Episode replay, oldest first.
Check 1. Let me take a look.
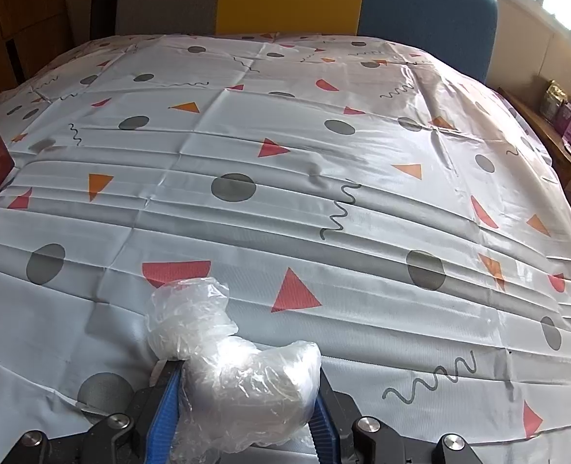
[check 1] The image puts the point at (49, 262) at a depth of 14.1 centimeters.
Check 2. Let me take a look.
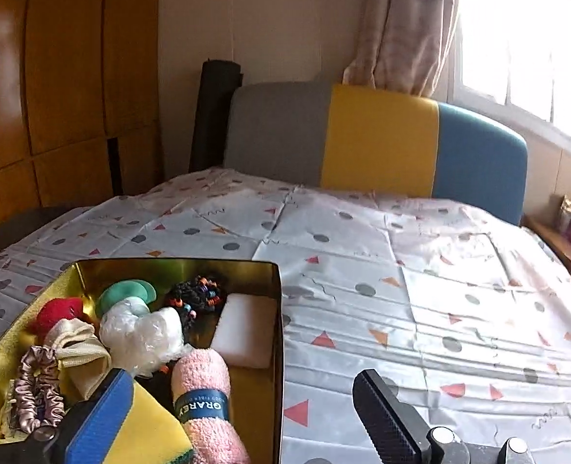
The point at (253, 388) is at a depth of 23.2 centimeters.
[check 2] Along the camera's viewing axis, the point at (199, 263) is 34.0 centimeters out.
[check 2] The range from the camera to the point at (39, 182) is 77.2 centimeters.
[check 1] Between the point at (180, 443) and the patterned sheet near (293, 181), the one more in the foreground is the point at (180, 443).
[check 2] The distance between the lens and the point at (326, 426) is 20.6 centimeters.
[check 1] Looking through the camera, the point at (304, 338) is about 13.9 centimeters away.
